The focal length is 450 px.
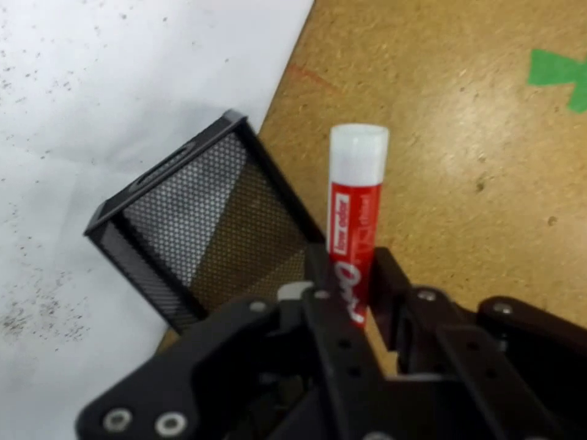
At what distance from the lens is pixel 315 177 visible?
11.60 inches

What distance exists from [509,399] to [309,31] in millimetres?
238

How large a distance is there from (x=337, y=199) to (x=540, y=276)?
0.917ft

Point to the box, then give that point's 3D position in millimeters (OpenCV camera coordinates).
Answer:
[139,278], at (-92, 35, 264)

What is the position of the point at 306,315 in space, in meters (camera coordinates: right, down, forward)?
(0.003, 0.025, 0.118)

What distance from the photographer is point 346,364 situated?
0.301ft

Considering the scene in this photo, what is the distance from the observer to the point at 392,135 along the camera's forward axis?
0.299m

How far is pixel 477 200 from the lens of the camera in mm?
328

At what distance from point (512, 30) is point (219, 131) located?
203 mm

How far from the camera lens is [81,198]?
0.262 m

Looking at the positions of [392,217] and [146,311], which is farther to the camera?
[392,217]

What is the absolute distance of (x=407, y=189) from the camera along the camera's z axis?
31.3 centimetres

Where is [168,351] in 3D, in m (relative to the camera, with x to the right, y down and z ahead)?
(-0.028, 0.030, 0.101)

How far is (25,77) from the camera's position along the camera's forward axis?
0.238m

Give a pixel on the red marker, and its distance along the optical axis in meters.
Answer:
[356, 220], 0.150 meters

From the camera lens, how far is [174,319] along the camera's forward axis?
0.893 ft

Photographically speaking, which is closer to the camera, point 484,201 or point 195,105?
point 195,105

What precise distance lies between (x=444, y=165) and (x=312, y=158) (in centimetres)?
9.4

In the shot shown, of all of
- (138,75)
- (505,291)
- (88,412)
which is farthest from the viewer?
(505,291)
